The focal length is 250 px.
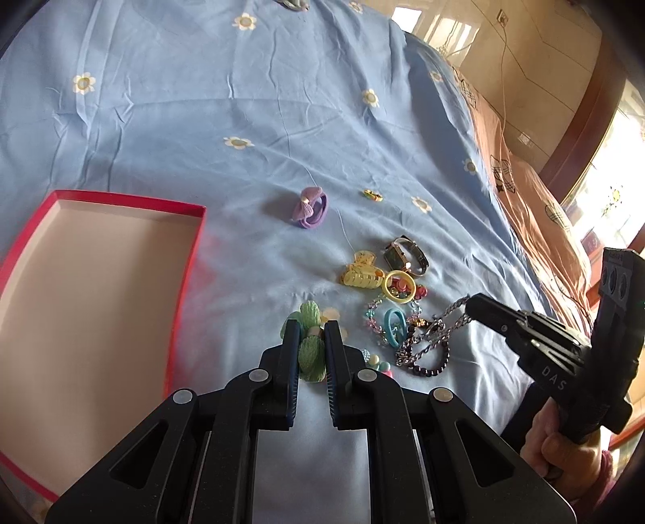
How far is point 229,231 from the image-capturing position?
0.798 feet

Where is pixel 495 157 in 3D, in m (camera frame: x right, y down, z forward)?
(0.811, -0.475, 0.794)

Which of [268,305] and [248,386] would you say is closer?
[248,386]

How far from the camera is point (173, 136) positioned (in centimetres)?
30.7

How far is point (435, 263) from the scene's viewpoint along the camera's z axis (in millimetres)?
311

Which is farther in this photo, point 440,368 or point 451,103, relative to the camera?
point 451,103

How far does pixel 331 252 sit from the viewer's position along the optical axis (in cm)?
26.6

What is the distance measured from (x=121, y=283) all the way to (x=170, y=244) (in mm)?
62

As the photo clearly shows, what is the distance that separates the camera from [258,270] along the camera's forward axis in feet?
0.739

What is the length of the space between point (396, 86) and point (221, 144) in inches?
18.91

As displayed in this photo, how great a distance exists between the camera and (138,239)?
20.1cm

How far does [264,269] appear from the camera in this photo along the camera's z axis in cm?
22.8

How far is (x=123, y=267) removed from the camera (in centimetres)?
17.9

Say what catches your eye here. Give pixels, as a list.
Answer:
- green bow hair tie (309, 350)
- red box (189, 258)
- chain (440, 328)

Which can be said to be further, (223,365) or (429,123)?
(429,123)

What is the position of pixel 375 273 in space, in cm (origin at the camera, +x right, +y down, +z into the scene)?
(6.3, 0.8, 23.8)

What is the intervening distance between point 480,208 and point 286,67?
22.23 inches

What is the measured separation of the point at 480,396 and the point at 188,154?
462 mm
